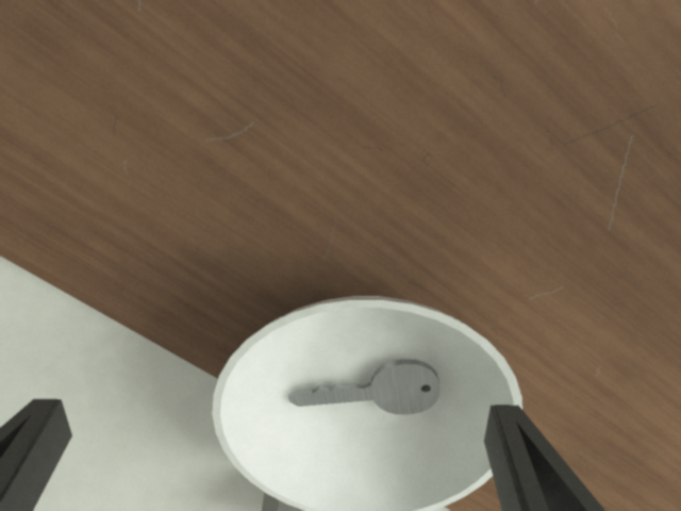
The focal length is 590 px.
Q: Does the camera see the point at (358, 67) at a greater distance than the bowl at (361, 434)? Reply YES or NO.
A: NO.
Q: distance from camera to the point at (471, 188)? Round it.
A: Around 20 centimetres.
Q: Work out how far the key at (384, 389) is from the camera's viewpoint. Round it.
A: Around 23 centimetres.
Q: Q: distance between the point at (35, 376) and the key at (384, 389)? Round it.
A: Around 15 centimetres.
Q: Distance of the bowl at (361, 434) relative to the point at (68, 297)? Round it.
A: Around 13 centimetres.
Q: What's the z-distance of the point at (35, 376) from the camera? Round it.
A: Around 25 centimetres.
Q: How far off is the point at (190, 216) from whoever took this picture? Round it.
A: Around 21 centimetres.
